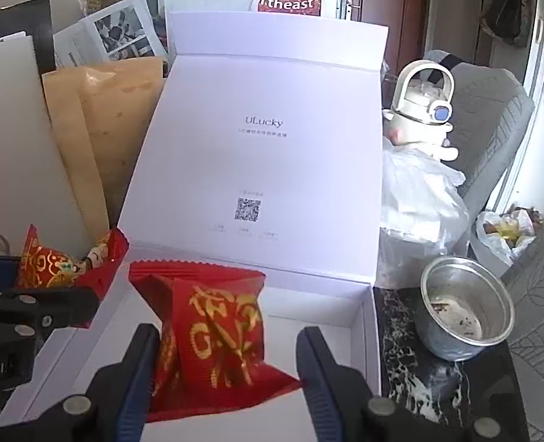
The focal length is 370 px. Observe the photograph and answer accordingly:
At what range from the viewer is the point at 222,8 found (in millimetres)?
609

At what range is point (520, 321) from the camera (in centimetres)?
38.5

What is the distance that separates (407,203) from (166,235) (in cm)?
21.1

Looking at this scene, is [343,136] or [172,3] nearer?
[343,136]

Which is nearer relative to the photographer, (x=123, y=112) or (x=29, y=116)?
(x=29, y=116)

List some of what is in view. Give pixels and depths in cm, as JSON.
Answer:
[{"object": "metal bowl", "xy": [464, 313], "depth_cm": 33.2}]

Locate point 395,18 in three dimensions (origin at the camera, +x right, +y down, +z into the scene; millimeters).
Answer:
(1336, -2087, 3295)

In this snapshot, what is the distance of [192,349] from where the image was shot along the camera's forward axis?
99 mm

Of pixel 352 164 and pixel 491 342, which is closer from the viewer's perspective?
pixel 491 342

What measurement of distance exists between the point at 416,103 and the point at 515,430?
401 millimetres

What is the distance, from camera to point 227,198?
0.31 m

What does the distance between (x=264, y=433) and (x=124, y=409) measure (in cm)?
19.1

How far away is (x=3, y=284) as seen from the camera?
14.3 cm

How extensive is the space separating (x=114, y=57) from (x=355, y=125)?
1.533ft

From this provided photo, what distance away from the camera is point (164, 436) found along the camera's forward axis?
21.7 cm

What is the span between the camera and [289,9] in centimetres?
86.1

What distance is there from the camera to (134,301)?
31.8 centimetres

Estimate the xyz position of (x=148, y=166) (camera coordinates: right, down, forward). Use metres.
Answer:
(-0.111, -0.051, 0.323)
